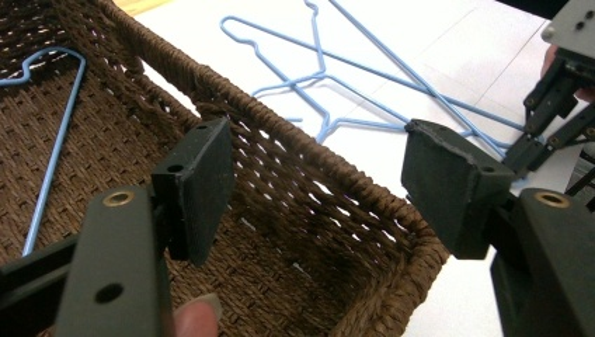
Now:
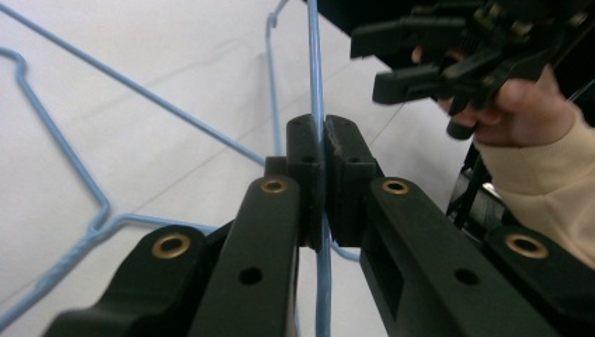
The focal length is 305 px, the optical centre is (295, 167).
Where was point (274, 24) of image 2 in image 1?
out of view
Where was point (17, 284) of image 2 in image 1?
hidden
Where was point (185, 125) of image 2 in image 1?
[356, 69]
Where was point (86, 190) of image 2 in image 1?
[312, 108]
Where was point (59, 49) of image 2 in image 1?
[269, 35]
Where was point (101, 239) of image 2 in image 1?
[330, 132]
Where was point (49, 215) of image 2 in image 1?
[299, 121]
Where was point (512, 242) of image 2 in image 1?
on the gripper
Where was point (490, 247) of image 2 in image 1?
on the gripper
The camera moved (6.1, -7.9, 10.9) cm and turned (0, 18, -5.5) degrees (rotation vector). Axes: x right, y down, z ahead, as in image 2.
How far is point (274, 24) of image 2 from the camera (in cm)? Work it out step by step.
Match in image 1: out of view, so can't triangulate
Depth by eye ≈ 40.4 cm
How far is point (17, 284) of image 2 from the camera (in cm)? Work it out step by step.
Match in image 1: hidden, so can't triangulate
Depth by eye ≈ 15.6 cm
